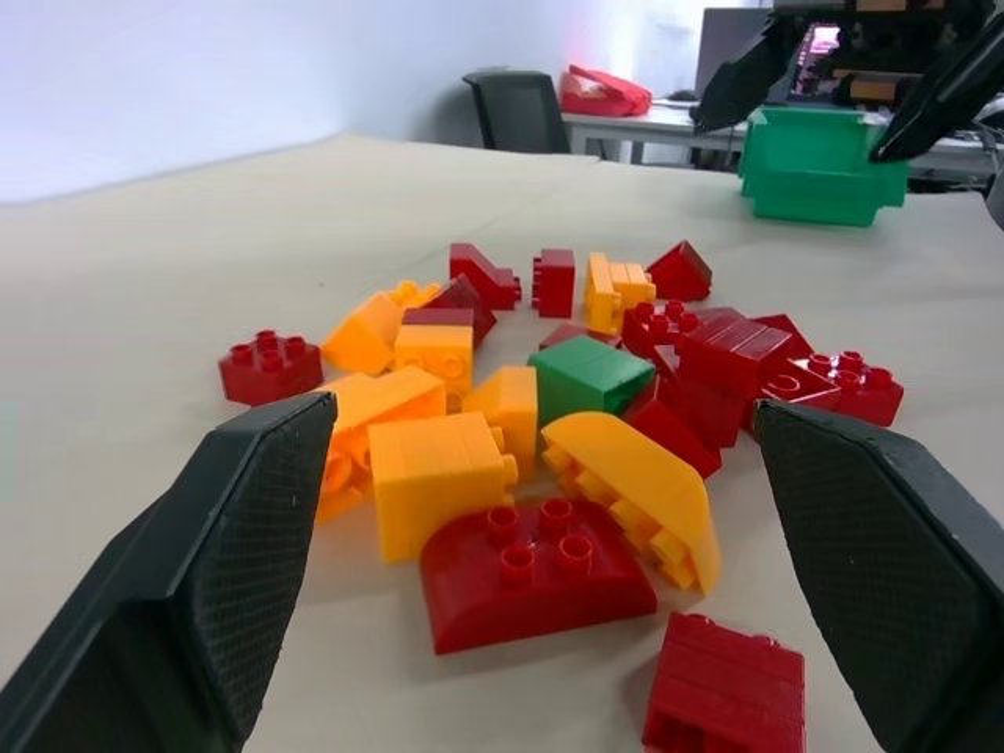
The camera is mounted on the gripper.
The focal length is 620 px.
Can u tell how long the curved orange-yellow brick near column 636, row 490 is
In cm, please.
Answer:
Approximately 5.8 cm.
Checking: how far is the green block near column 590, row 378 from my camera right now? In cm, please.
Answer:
I'd say 21.2 cm.
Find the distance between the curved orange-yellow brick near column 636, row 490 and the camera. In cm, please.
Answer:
I'd estimate 16.3 cm.
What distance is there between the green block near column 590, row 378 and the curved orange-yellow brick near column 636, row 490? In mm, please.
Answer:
About 57 mm, straight-line.
